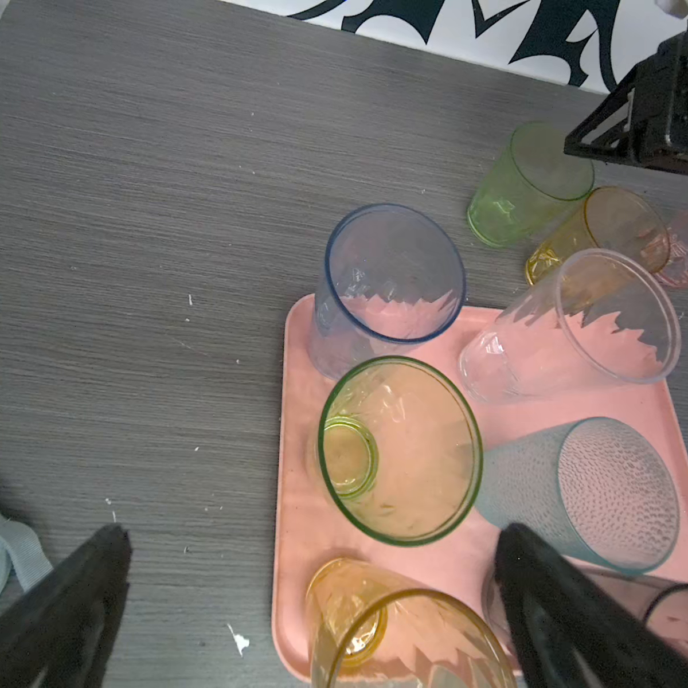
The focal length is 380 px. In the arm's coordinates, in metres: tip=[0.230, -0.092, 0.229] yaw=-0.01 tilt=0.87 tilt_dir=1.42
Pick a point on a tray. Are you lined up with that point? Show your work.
Tray: at (316, 536)
Spot straight below the gripper: (258, 516)
Offset right in the image ≈ 0.045 m
Offset up in the image ≈ -0.014 m
Image right, in the arm's axes = (cos(yaw), sin(yaw)) = (cos(-0.01), sin(-0.01)) = (1.000, -0.010)
Image up, in the arm's axes = (-sin(yaw), cos(yaw)) = (0.010, 1.000)
Move = offset right × image right + offset up × image up = 0.045 × (1.000, -0.010) + (-0.014) × (0.010, 1.000) = (0.045, -0.014) m
Goal = tip + move = (0.230, -0.092) + (0.045, -0.014) = (0.275, -0.106) m
Length of the move = √(0.045² + (-0.014)²) = 0.047 m
Lined up (within 0.02 m)? 0.047 ≥ 0.02, so no
